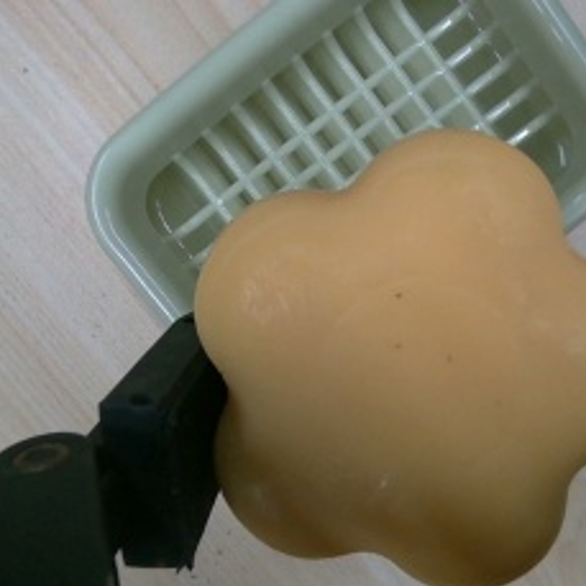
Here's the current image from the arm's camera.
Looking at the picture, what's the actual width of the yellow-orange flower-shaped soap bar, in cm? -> 5.9 cm.
